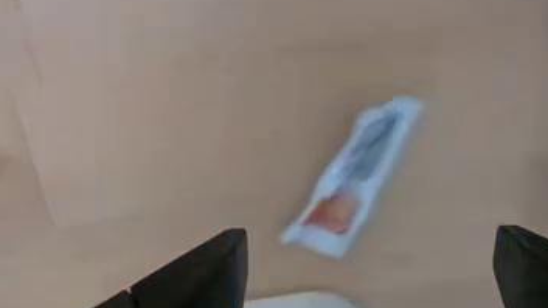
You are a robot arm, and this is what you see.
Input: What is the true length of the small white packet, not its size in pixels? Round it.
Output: 7 cm
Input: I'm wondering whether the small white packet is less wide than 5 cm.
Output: yes
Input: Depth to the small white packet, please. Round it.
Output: 18 cm
